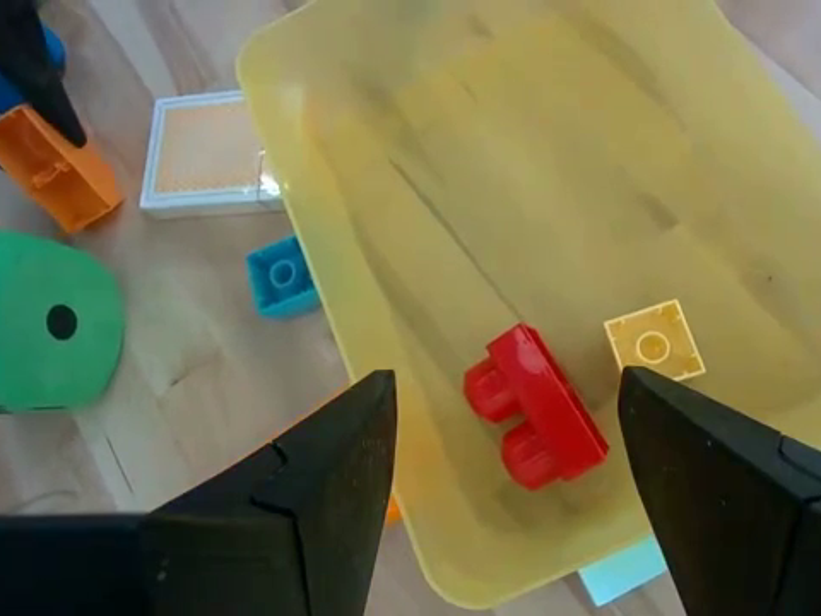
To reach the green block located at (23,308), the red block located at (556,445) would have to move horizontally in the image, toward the left.
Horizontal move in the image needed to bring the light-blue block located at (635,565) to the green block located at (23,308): left.
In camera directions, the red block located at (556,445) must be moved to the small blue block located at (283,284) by 12.5 centimetres left, 6.5 centimetres up and 5.4 centimetres forward.
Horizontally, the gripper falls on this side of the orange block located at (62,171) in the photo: right
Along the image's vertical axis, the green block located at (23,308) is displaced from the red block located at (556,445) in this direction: up.
